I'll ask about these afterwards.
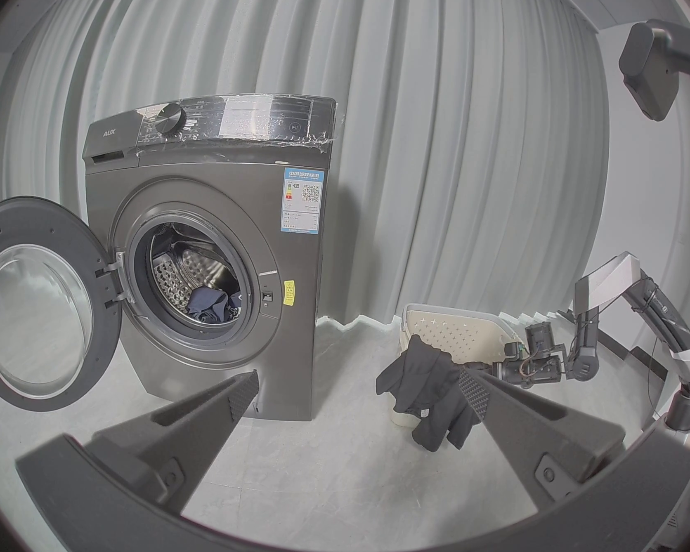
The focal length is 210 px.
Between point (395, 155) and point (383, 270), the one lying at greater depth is point (383, 270).
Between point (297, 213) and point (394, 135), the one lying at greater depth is point (394, 135).
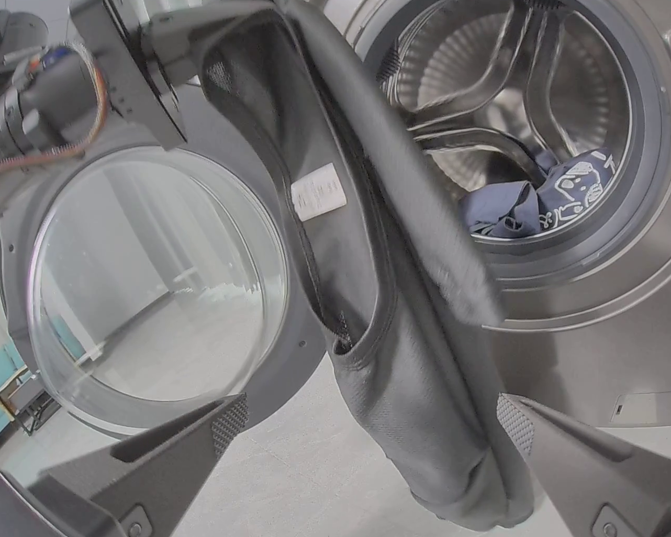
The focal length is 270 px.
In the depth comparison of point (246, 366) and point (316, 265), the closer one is point (316, 265).
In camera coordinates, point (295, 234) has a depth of 16.0 cm.
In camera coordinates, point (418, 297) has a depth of 12.6 cm.
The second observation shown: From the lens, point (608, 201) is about 19.6 cm away.
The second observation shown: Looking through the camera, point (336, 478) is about 45.7 cm away.
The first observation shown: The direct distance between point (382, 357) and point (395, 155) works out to 95.2 cm.
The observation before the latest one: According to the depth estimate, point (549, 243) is 105.8 cm from the camera.
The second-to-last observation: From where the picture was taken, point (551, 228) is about 99.9 cm away.
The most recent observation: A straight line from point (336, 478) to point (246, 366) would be 33.3 cm long.
